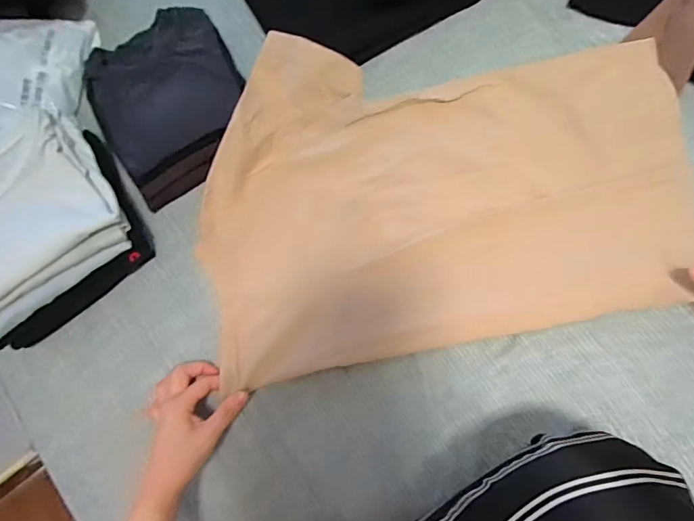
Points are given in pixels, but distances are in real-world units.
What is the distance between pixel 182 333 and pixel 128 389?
0.294 ft

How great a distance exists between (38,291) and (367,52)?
470 millimetres

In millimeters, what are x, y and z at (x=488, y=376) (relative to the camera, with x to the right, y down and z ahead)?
(149, 123, 434)

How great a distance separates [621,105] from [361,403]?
430mm

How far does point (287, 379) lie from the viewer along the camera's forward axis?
478 millimetres

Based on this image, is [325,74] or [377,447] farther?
[325,74]

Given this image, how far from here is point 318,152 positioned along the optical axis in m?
0.516

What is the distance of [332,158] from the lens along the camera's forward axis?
0.512 metres

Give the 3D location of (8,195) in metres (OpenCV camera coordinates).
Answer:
(-0.372, -0.070, 0.483)

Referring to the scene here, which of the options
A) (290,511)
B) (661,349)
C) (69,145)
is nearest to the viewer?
(661,349)

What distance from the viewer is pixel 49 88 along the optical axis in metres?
0.592

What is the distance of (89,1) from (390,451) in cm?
75.5

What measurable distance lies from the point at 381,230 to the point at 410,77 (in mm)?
202

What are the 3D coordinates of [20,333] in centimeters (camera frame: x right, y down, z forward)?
(-38.3, 8.7, 50.5)

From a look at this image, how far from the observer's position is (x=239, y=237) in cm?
51.1

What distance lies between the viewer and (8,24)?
0.613m

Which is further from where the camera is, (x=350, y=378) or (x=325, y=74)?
(x=325, y=74)

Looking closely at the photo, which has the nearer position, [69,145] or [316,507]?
[316,507]

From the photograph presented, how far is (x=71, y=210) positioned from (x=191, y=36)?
244 mm

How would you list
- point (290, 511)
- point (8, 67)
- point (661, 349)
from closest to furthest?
point (661, 349) < point (290, 511) < point (8, 67)

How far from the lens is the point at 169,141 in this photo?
53.1 centimetres

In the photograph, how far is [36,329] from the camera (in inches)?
20.41

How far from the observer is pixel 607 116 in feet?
1.503
